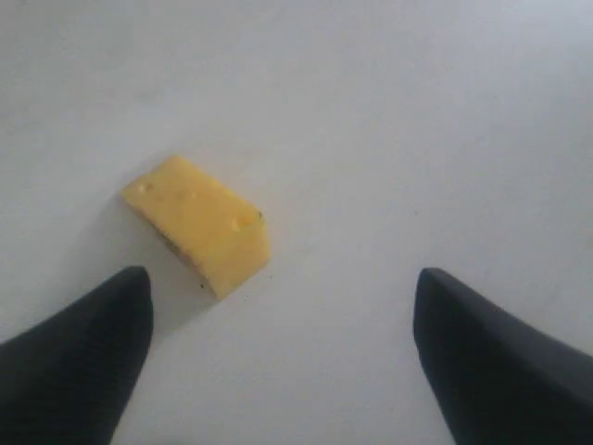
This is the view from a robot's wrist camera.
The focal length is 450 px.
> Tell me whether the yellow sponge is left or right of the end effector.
left
